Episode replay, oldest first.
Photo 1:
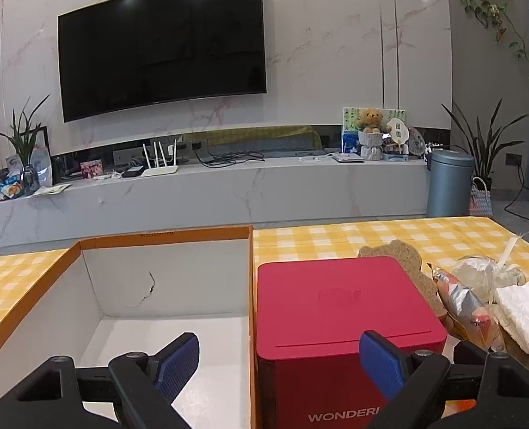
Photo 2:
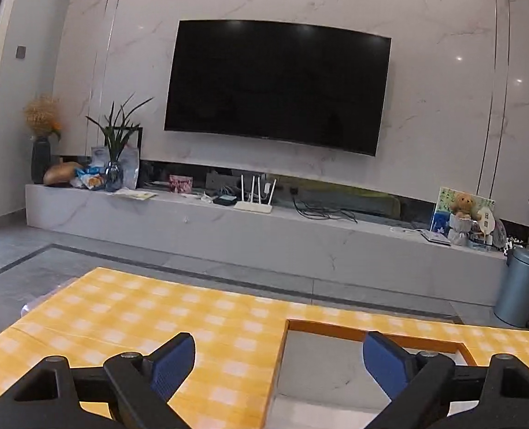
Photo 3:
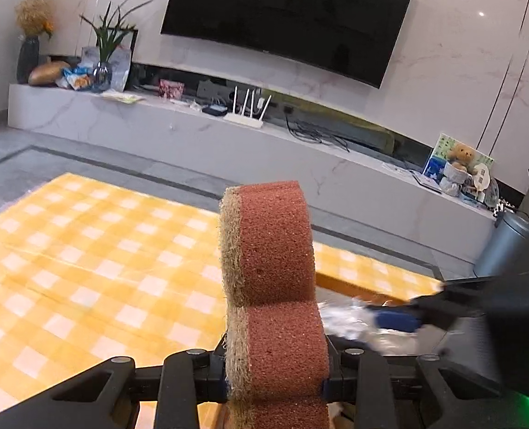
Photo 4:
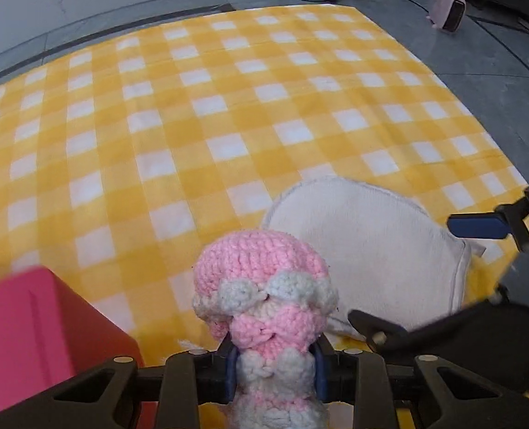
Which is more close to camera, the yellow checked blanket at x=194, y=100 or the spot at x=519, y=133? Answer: the yellow checked blanket at x=194, y=100
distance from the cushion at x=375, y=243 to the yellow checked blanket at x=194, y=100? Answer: 0.21 m
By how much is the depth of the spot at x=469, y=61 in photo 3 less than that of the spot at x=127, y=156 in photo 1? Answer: 0.41 m
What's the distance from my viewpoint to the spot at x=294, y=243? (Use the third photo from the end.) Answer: 1.81 m
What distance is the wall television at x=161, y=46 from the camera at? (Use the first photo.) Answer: 1.69 m
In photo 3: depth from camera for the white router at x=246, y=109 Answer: 1.83 m
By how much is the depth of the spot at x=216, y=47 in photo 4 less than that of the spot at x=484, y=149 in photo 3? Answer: 1.36 m
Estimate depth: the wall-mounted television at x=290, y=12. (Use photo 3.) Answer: 1.55 m
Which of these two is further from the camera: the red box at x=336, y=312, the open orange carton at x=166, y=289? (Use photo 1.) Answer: the open orange carton
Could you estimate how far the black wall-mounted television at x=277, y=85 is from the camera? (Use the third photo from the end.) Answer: 1.81 m
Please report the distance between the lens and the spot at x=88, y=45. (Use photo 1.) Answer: 1.65 m
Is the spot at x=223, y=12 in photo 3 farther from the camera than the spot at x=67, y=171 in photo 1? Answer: no
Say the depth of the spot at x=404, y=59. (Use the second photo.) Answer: 1.74 m
